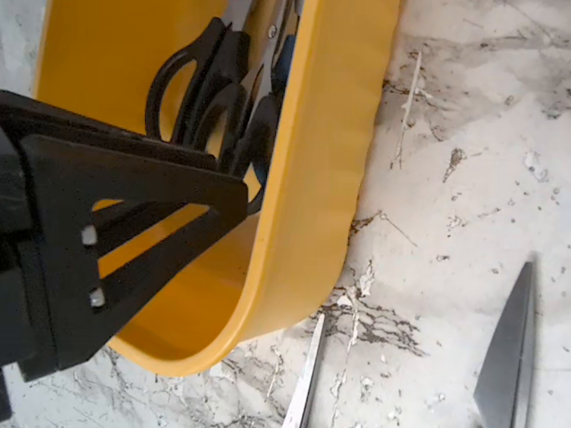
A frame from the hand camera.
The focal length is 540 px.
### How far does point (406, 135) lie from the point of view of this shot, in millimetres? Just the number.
221

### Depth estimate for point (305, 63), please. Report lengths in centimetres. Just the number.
17.0

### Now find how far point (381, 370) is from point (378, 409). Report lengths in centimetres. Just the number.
1.6

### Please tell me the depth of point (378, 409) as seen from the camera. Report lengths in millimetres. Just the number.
225

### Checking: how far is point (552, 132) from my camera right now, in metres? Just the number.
0.179

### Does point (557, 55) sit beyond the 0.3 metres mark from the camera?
No.

